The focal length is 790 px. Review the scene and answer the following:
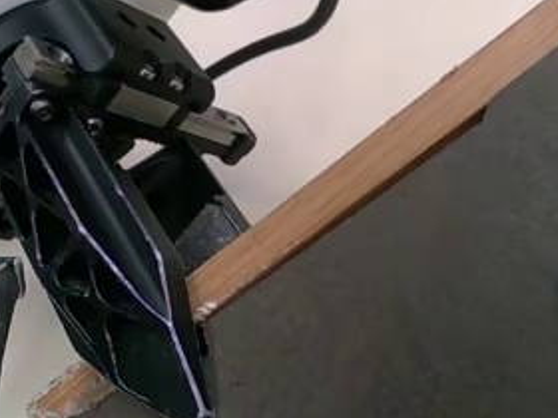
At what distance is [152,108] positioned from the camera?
18.1 centimetres

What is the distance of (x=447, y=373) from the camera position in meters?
0.115

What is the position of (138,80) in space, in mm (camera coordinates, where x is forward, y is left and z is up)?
(168, 30, 28)

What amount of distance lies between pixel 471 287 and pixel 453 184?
1.7 cm

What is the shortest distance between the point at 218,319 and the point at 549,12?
74 millimetres

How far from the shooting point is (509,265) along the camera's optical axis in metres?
0.117

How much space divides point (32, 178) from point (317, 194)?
6.0 cm

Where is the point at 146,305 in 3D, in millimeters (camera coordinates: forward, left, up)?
(136, 23, -17)

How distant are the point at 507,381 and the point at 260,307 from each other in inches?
1.65

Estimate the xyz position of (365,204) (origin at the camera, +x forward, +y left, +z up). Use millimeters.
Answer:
(129, -14, 1)

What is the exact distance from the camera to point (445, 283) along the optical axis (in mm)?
120

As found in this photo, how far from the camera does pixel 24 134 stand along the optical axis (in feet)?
0.506

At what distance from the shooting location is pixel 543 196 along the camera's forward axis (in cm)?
11.8

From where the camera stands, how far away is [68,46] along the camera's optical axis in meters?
0.160

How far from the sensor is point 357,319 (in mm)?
124

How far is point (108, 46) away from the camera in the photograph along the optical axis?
158mm
